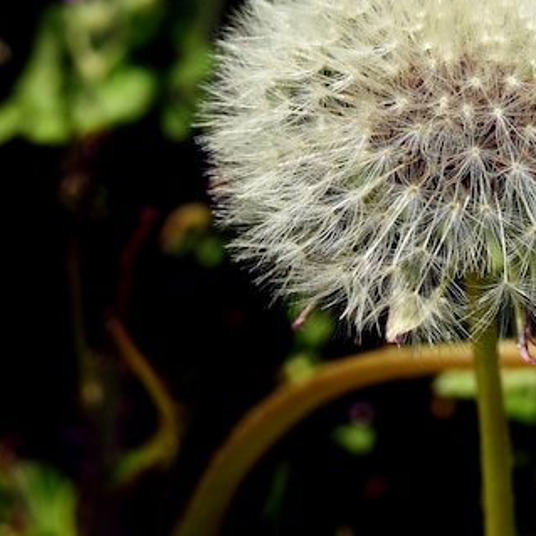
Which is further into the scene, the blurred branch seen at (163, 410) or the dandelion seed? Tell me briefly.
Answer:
Looks like the blurred branch.
